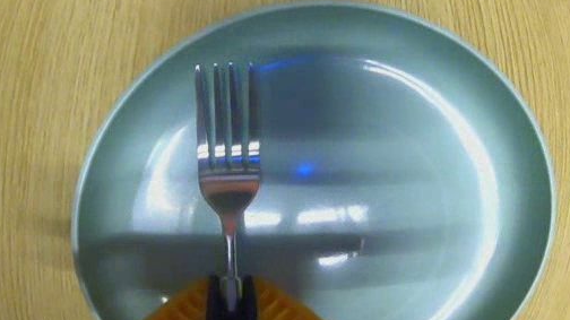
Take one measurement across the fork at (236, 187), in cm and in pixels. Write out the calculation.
Real span: about 2.3 cm
Edges: (200, 189), (259, 187)
Span in the image = sqrt((259 - 200)^2 + (189 - 187)^2) = 59 px
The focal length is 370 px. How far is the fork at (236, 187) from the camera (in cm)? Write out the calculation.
Depth = focal length * real span / span in the image = 370 * 2.3 / 59 = 14.4 cm
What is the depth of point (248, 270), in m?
0.153
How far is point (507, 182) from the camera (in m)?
0.136
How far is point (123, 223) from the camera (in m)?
0.149
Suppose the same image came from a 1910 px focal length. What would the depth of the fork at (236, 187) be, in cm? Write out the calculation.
Depth = focal length * real span / span in the image = 1910 * 2.3 / 59 = 74.5 cm
